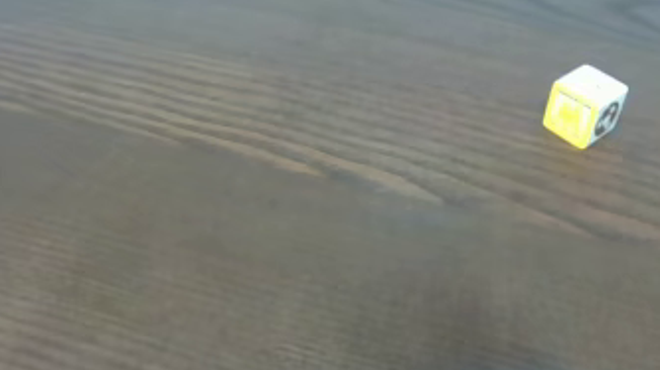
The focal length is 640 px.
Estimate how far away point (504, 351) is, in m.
0.263
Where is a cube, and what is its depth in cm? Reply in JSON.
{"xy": [587, 93], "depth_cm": 34.2}
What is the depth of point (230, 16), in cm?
41.7
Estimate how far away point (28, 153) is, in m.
0.313
